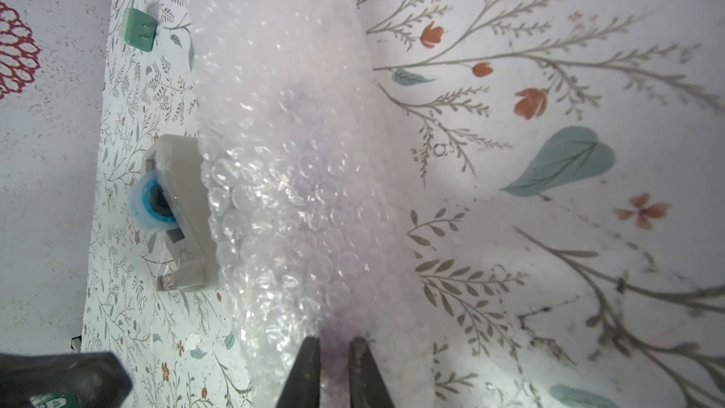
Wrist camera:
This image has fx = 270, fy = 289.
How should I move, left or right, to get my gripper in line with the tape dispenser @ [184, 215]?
left
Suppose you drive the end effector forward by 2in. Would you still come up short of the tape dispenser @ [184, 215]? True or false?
True
